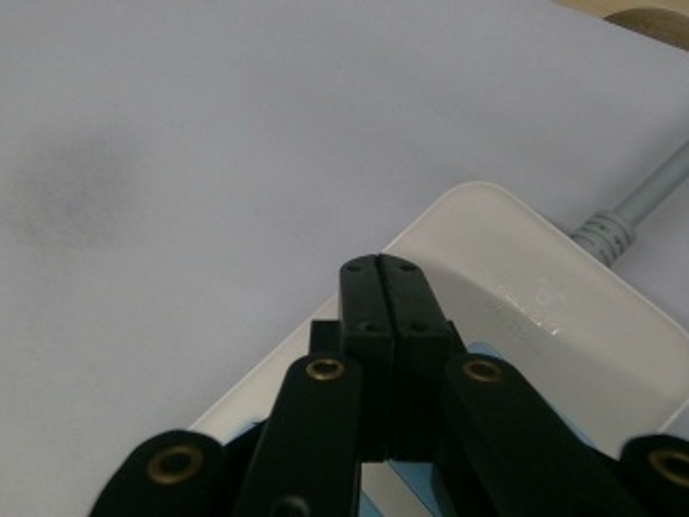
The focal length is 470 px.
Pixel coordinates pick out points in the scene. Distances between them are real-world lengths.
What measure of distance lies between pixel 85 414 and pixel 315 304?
0.261ft

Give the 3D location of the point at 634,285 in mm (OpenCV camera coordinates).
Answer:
(82, 8, 135)

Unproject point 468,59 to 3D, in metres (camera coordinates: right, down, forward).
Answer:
(0.044, -0.071, 0.167)

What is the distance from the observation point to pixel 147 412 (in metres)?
0.139

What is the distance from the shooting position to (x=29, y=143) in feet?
0.601

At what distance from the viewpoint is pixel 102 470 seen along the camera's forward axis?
5.34 inches

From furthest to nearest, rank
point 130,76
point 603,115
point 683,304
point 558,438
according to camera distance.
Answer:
point 130,76 > point 603,115 > point 683,304 > point 558,438

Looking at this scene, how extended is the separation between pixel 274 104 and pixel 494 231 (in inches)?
3.83

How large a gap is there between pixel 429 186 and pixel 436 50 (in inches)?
2.19

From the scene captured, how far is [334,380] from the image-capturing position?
6.8cm

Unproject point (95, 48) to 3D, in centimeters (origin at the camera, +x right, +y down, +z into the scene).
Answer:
(-10.6, -9.0, 19.5)

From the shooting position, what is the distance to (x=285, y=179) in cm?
16.0

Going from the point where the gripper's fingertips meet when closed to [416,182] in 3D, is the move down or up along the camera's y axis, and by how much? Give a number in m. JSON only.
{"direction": "up", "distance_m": 0.031}

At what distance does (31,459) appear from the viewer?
14.0 centimetres

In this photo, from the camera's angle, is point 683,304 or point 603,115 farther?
point 603,115

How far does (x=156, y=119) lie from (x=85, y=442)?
11.6 centimetres

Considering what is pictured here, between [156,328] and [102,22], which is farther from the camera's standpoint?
[102,22]

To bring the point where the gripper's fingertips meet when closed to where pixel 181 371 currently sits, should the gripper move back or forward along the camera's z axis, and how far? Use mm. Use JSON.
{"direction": "forward", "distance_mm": 30}

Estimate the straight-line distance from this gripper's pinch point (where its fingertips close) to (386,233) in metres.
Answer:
0.039

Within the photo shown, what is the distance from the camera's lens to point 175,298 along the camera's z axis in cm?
15.1

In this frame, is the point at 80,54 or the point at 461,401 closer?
the point at 461,401

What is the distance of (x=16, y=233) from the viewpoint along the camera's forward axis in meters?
0.169

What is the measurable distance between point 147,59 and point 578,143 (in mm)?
166

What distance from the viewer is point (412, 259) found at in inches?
4.59

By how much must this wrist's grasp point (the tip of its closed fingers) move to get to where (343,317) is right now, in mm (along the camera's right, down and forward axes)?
(-5, 4, -32)

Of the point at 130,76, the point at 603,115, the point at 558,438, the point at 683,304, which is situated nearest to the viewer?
the point at 558,438

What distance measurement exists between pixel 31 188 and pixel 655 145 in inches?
8.61
